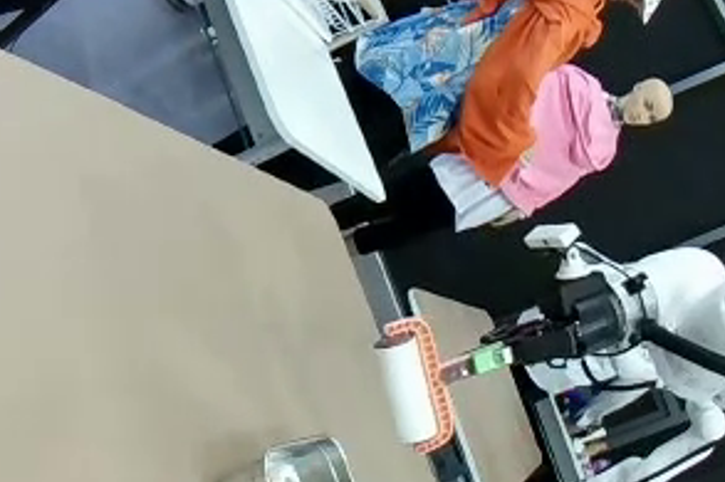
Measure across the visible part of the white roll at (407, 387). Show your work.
True size ≈ 9.7 cm
Endpoints: (396, 345), (421, 441)
Size in pixels = √((421 - 396)² + (441 - 345)²) = 99 px
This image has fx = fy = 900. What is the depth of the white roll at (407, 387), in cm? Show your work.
Distance = focal length × true size / size in pixels = 900 × 9.7 / 99 = 88.2 cm
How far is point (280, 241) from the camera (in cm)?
107.3
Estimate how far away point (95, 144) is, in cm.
72.7
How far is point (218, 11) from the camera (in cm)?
138.6
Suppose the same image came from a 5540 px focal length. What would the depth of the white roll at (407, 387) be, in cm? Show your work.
Distance = focal length × true size / size in pixels = 5540 × 9.7 / 99 = 542.8 cm
